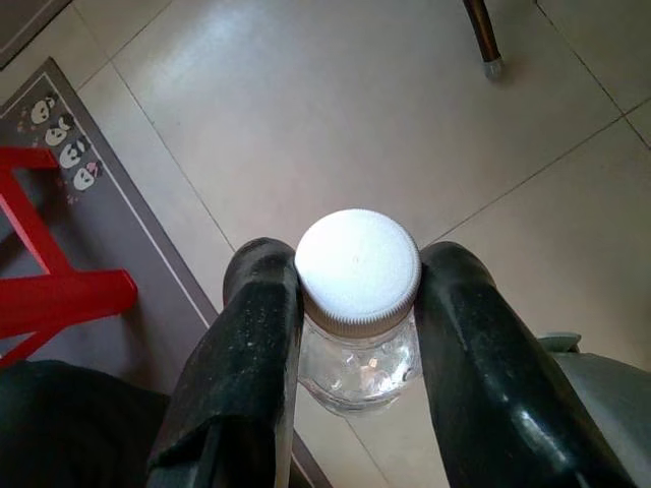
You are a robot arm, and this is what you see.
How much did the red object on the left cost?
The photo can't tell its price.
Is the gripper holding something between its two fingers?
Yes, something is held between the two black fingers.
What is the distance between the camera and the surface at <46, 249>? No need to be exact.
About 65 cm.
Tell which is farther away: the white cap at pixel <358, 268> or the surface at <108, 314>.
The surface at <108, 314> is further away.
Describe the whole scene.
Two black gripper fingers hold a clear container with a white lid above a pale tiled floor. On the left, part of a red object stands over a dark grey mat with small cartoon faces on it. A dark leg with a pale tip is visible near the top right.
